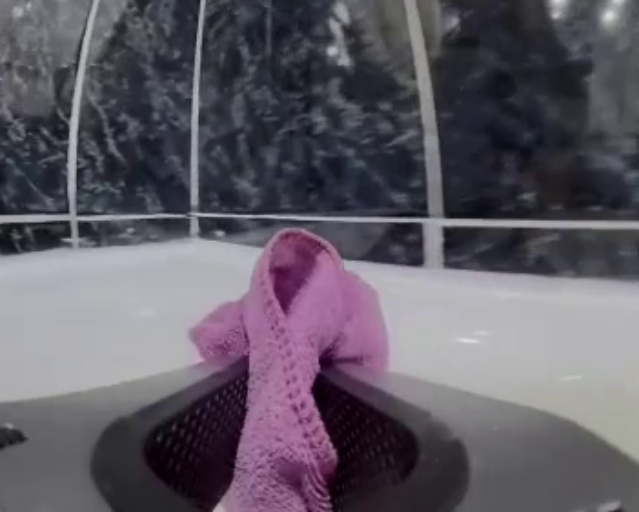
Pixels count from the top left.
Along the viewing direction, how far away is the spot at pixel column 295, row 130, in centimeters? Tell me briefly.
Around 17.5 centimetres.
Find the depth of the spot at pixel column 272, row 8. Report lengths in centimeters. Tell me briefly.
Depth: 16.6 centimetres.
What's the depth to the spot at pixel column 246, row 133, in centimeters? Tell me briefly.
Roughly 20.0 centimetres.
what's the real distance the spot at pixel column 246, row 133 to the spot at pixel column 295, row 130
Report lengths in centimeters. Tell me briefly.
It's about 5.0 centimetres.
